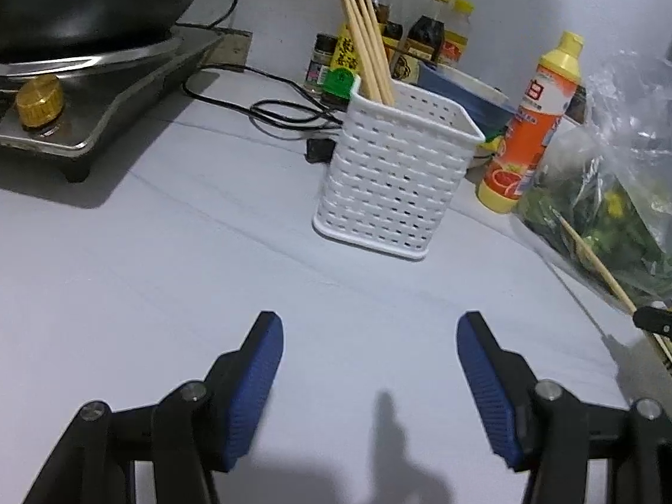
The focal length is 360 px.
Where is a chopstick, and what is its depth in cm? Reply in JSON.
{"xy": [597, 262], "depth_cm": 34.2}
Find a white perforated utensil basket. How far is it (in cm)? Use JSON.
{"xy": [399, 170], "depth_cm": 25.1}
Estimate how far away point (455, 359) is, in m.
0.227
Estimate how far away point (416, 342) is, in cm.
23.0
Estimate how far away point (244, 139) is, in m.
0.381
